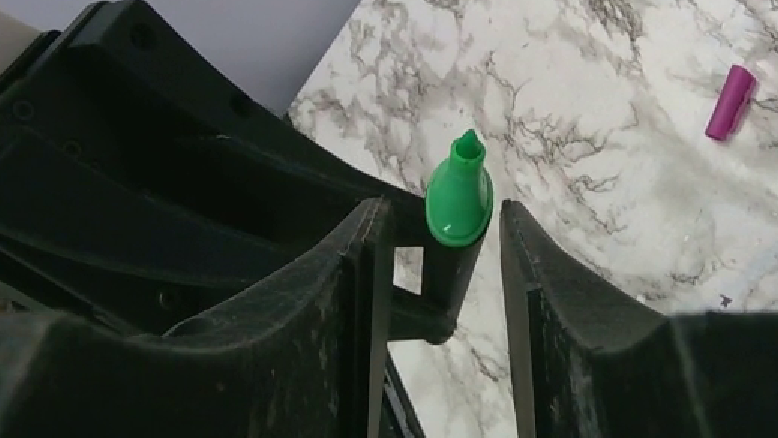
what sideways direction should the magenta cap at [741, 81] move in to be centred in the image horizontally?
left
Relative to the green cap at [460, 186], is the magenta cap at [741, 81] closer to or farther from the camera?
farther
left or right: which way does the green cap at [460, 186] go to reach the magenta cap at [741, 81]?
right
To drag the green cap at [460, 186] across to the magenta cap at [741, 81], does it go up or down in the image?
up
